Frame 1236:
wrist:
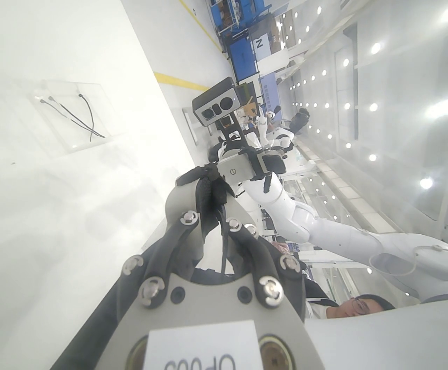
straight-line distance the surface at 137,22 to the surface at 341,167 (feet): 23.0
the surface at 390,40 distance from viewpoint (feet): 12.8
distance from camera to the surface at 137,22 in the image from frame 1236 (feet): 5.1
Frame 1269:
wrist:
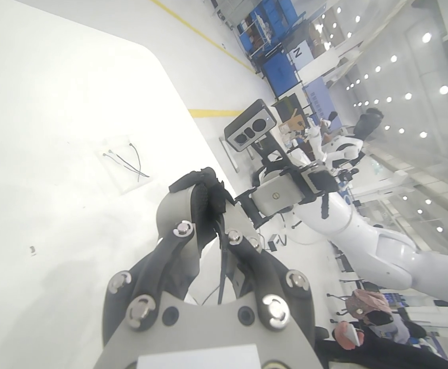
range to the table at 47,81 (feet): 0.9
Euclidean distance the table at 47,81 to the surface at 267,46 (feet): 19.9
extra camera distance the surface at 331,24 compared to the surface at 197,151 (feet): 15.8
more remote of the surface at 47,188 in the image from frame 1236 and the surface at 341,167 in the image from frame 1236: surface at 341,167 in the image from frame 1236
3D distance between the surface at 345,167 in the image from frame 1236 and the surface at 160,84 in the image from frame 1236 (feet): 22.0
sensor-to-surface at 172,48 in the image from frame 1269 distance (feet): 6.9
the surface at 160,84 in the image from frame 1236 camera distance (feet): 5.5
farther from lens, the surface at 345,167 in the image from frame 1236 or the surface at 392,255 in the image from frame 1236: surface at 345,167 in the image from frame 1236
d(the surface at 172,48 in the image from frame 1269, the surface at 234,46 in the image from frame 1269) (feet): 10.1
